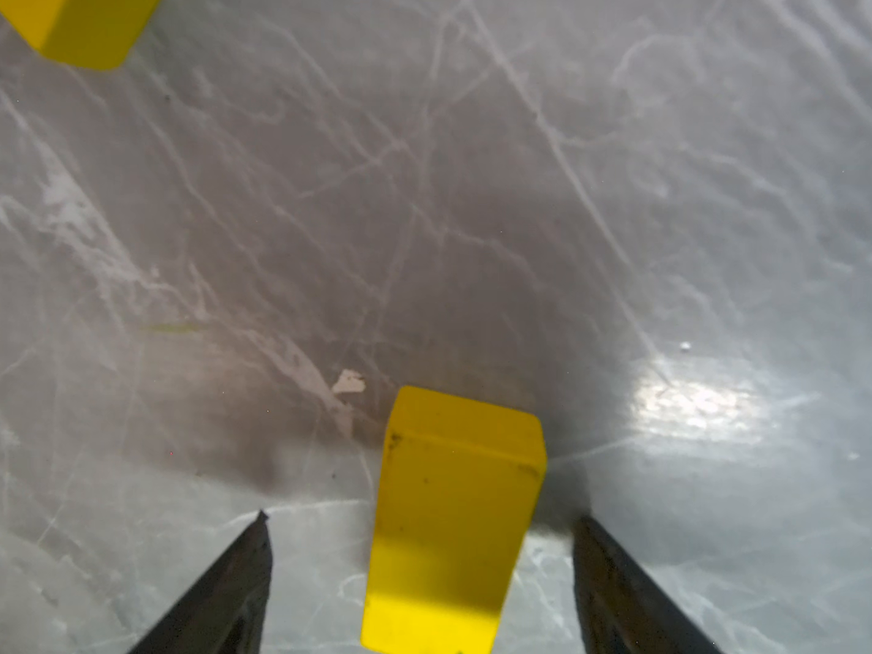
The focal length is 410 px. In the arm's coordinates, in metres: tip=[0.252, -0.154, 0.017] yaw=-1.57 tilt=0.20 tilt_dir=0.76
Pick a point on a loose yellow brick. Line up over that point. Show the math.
Loose yellow brick: pixel (452, 521)
Spot straight below the gripper: (426, 543)
Error right in the image ≈ 0.007 m
Error up in the image ≈ 0.015 m
Image right, in the arm's axes = (cos(yaw), sin(yaw)) = (cos(-1.57), sin(-1.57)) = (0.001, -1.000)
Image up, in the arm's axes = (-sin(yaw), cos(yaw)) = (1.000, 0.001)
Move = error right × image right + error up × image up = 0.007 × (0.001, -1.000) + 0.015 × (1.000, 0.001) = (0.015, -0.007) m
Target = tip + move = (0.252, -0.154) + (0.015, -0.007) = (0.267, -0.161) m
Distance to move = √(0.015² + (-0.007)²) = 0.017 m
Lined up before the move (within 0.02 m)? 0.017 < 0.02, so yes
